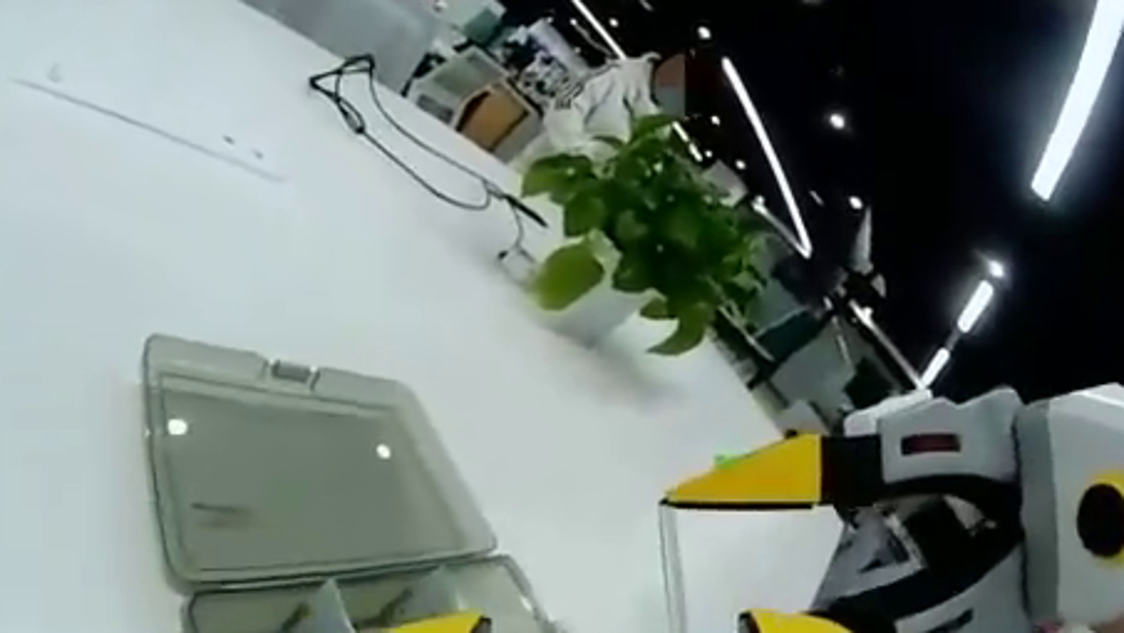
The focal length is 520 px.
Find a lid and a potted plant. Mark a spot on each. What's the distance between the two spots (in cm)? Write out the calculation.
Lid: pixel (291, 470), depth ≈ 19.3 cm
Potted plant: pixel (656, 234), depth ≈ 61.4 cm
Difference in the image plane ≈ 29.2 cm
Depth difference = 61.4 - 19.3 = 42.1 cm
Straight-line distance = √(difference in the image plane² + depth difference²) = √(29.2² + 42.1²) = 51.2 cm
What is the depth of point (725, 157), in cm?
508.2
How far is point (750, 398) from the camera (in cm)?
174.3
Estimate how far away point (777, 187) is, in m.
5.114
